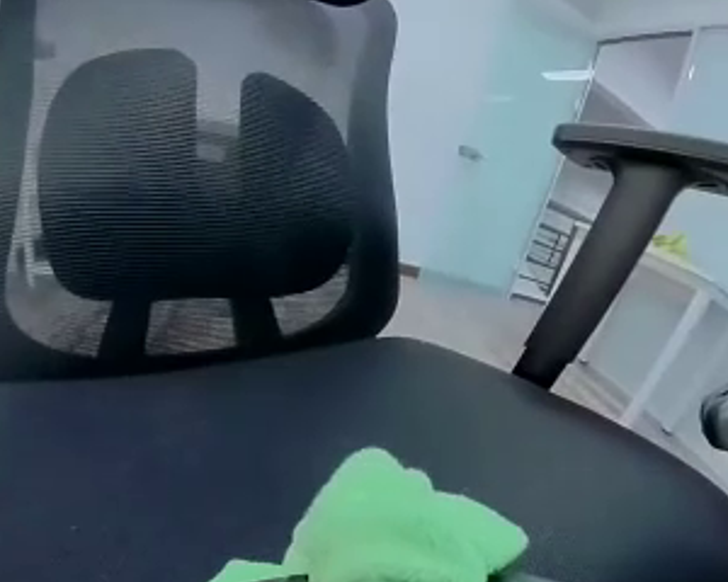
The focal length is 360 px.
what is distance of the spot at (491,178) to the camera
108.7 inches.
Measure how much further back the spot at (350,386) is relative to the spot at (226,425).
3.1 inches.
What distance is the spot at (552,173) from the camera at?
111.6 inches.
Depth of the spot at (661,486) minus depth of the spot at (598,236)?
-5.2 inches.
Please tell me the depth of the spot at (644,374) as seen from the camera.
66.4 inches.
